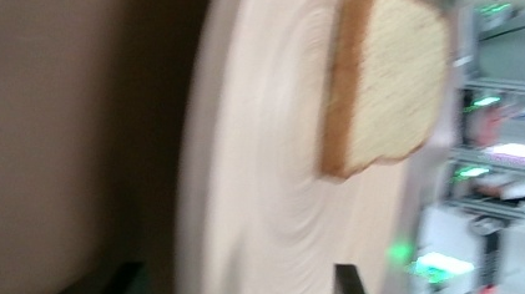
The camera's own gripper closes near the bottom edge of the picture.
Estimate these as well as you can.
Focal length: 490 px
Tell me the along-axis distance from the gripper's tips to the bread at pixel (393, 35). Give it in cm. 12.9 cm
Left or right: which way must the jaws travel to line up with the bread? right
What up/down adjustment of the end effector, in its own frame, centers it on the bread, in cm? up 9.1 cm
